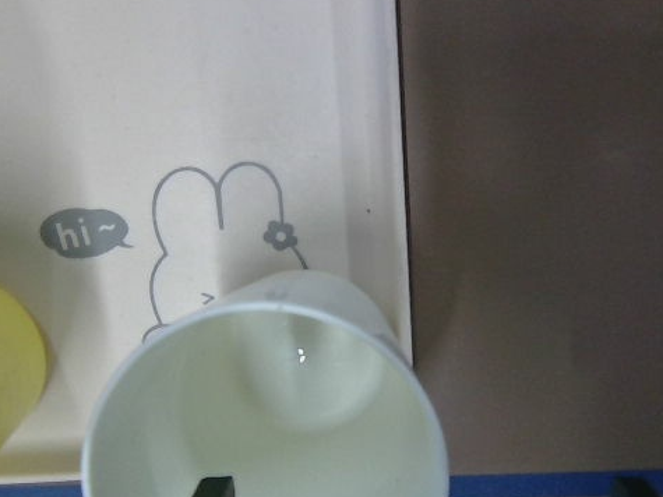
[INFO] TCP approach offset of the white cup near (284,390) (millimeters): 60
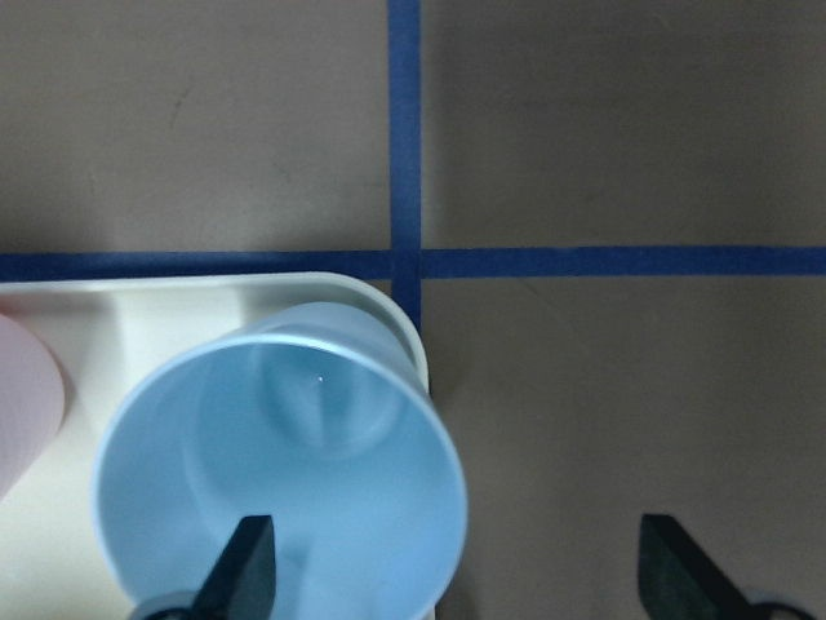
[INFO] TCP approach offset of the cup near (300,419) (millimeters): 47
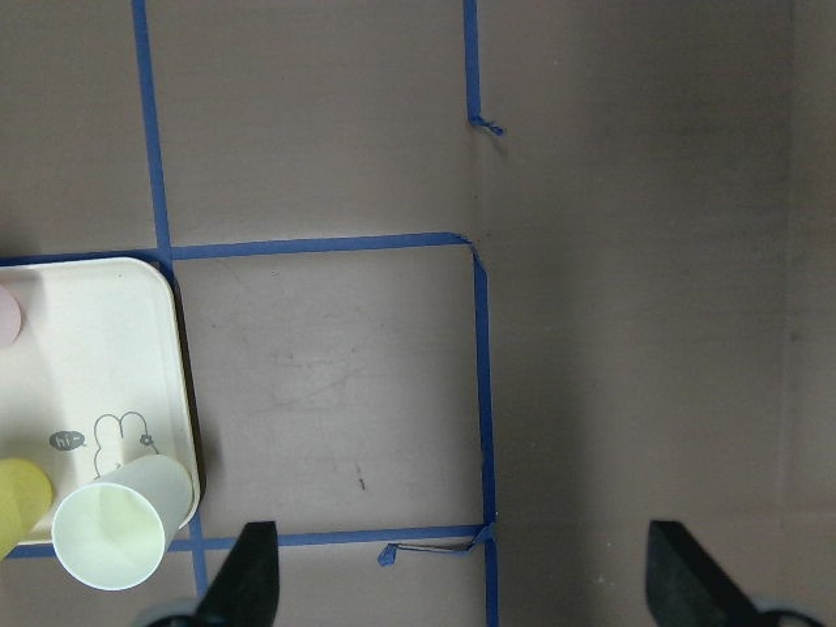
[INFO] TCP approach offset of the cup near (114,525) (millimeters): 286
